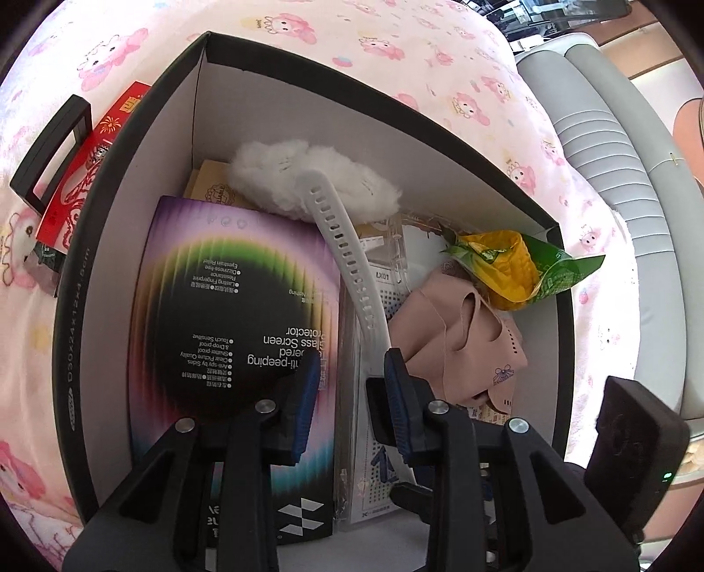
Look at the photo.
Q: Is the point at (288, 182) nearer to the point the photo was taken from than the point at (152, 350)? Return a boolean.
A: False
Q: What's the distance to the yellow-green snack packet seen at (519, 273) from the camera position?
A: About 181mm.
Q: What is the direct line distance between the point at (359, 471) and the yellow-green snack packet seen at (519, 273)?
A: About 188mm.
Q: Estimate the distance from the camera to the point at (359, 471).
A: About 154mm.
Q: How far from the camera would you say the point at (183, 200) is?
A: About 132mm.
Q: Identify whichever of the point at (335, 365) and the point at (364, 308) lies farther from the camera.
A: The point at (335, 365).
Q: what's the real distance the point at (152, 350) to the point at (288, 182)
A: About 121mm.
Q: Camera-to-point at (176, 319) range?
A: About 121mm.
